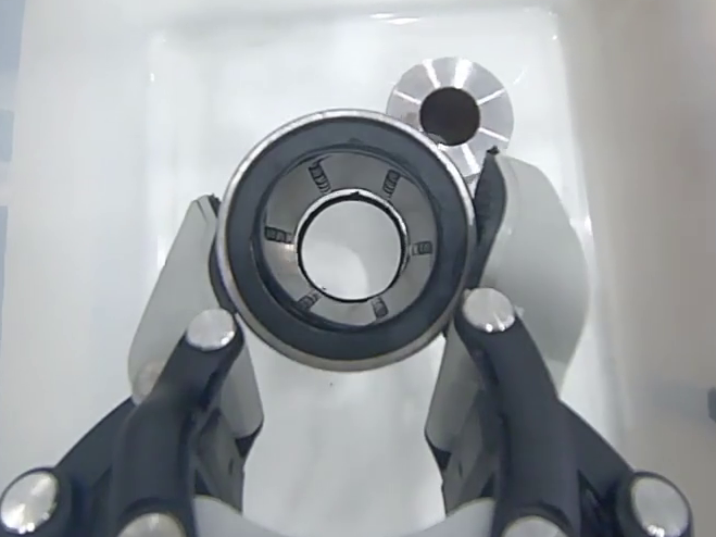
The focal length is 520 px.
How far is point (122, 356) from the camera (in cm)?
19.0
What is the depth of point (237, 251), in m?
0.106
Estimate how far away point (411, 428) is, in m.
0.187
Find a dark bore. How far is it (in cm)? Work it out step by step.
Location: (450, 112)
Edges: (424, 98), (475, 132)
Size in the image = √((475 - 424)² + (132 - 98)²) = 61 px
Real size ≈ 1.8 cm
Distance from the camera = focal length · real size / size in the image = 520 · 1.8 / 61 = 15.3 cm
